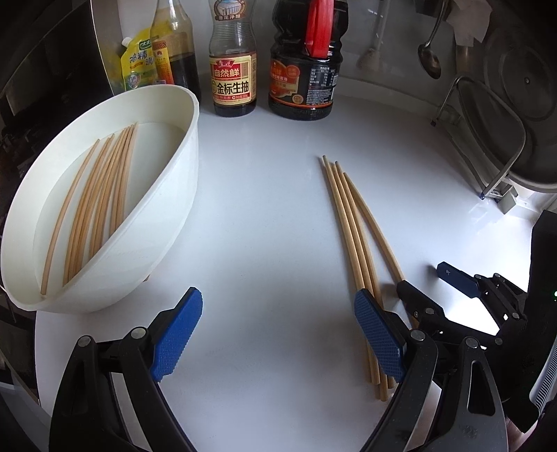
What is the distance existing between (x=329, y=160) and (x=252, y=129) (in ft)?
0.367

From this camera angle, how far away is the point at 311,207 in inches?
8.05

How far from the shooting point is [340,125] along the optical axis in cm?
28.4

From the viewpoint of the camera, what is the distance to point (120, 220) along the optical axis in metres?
0.153

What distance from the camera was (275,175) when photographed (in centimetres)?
22.2

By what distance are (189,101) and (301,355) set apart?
0.812 ft

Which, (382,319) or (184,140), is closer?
(382,319)

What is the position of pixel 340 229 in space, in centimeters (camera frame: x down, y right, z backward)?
(-0.3, 5.8, -19.4)

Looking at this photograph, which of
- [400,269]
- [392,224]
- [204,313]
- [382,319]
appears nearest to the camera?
[382,319]

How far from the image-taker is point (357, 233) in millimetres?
188

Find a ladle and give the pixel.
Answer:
(430, 52)

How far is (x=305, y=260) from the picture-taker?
17.7cm

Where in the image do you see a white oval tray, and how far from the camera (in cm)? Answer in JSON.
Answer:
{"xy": [181, 195], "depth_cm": 14.4}

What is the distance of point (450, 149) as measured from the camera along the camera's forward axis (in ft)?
0.997

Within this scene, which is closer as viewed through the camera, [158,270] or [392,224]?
[158,270]

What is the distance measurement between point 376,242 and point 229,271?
0.450 feet

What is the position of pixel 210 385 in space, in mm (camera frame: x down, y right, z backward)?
(113, -51, -123)

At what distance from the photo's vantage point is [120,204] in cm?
16.0

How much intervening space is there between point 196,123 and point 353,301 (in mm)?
189
